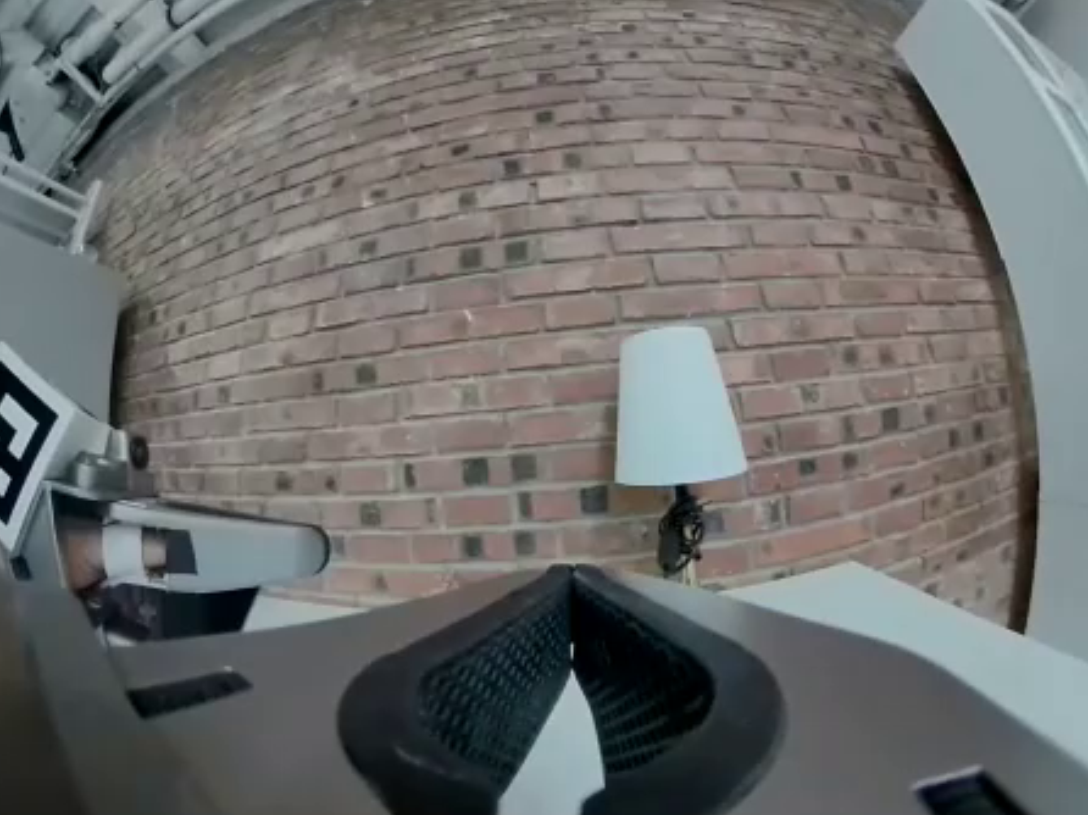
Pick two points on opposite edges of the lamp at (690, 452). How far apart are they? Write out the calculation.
Physical size ≈ 14.3 cm
Endpoints: (615, 452), (742, 452)
Size in pixels = 742 − 615 = 127 px
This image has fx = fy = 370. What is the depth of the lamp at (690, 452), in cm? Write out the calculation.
Depth = focal length × physical size ÷ size in pixels = 370 × 14.3 ÷ 127 = 41.7 cm
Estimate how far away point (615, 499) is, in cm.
54.2
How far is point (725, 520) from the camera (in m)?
0.530
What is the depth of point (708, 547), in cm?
52.6
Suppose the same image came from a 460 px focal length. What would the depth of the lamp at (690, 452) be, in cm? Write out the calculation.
Depth = focal length × physical size ÷ size in pixels = 460 × 14.3 ÷ 127 = 51.8 cm
